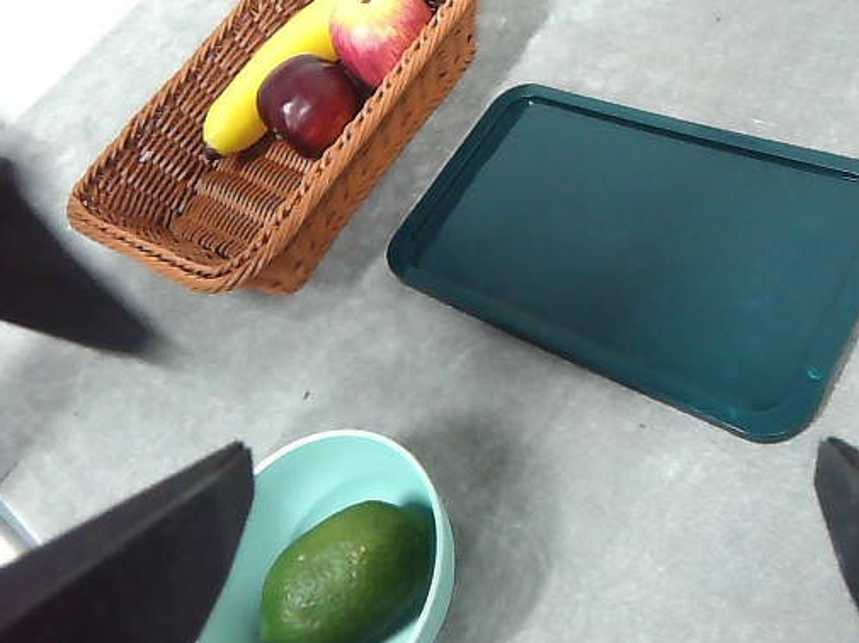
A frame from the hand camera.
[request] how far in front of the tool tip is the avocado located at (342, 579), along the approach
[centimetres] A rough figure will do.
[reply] 16
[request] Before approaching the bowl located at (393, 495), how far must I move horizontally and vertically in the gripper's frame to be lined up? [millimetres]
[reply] 69 left and 163 down
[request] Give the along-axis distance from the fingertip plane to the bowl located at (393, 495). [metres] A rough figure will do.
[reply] 0.21
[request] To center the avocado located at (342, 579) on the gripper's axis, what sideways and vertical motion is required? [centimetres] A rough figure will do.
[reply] 8 left and 17 down
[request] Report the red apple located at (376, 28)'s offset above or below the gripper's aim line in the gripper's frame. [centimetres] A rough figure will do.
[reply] 4 up
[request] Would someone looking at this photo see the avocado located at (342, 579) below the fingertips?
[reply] yes
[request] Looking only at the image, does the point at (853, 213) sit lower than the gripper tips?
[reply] no
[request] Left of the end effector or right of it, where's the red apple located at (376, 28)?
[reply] left
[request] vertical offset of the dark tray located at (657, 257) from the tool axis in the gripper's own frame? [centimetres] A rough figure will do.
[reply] 7 down
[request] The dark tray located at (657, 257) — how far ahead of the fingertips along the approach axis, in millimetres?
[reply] 287
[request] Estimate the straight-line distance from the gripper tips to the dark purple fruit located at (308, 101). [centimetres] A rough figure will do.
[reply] 42
